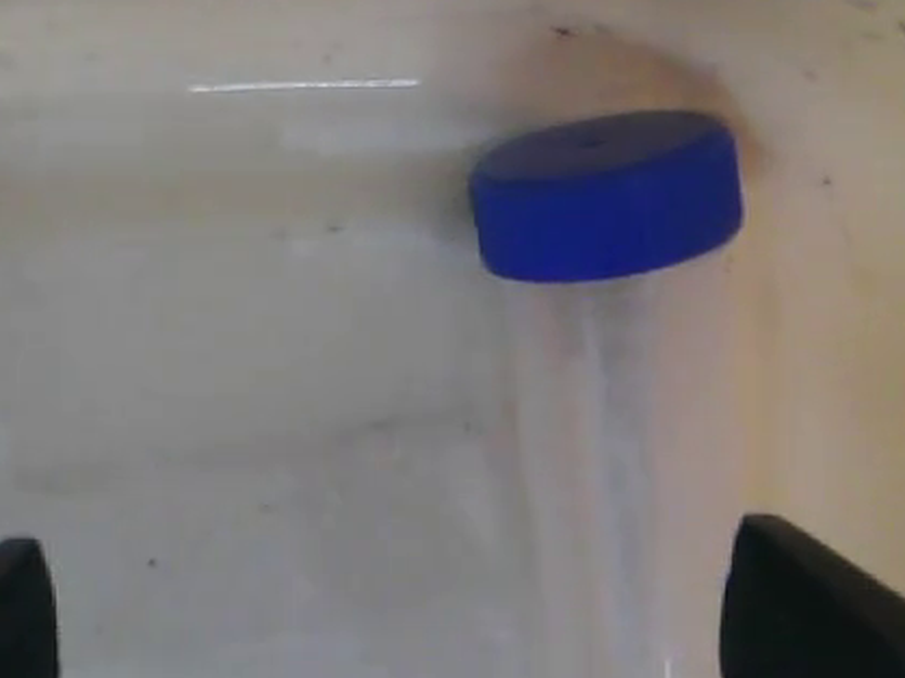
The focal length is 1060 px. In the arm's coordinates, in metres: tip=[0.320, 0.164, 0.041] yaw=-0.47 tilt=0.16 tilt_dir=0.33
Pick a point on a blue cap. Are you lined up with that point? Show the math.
Blue cap: pixel (609, 196)
Spot straight below the gripper: (353, 479)
Error right in the image ≈ 0.026 m
Error up in the image ≈ 0.046 m
Image right, in the arm's axes = (cos(yaw), sin(yaw)) = (cos(-0.47), sin(-0.47)) = (0.892, -0.453)
Image up, in the arm's axes = (-sin(yaw), cos(yaw)) = (0.453, 0.892)
Move = error right * image right + error up * image up = 0.026 * (0.892, -0.453) + 0.046 * (0.453, 0.892) = (0.044, 0.029) m
New position = tip + move = (0.320, 0.164) + (0.044, 0.029) = (0.364, 0.193) m
Distance to move = sqrt(0.044^2 + 0.029^2) = 0.053 m
Lined up (within 0.02 m)? 0.053 >= 0.02, so no
